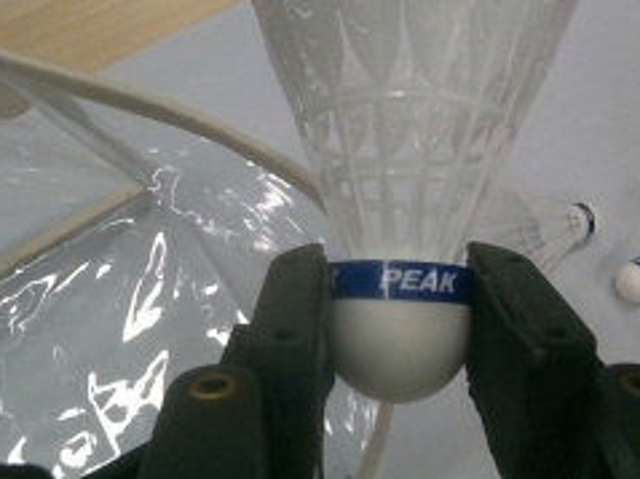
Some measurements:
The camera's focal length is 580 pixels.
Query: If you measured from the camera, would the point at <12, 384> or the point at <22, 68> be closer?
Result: point at <22, 68>
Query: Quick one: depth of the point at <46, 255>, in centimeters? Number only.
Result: 35.6
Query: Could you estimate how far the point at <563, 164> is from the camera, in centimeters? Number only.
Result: 40.1
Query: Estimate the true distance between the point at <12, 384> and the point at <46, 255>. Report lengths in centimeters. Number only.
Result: 7.7
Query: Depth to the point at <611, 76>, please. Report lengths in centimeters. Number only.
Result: 42.4
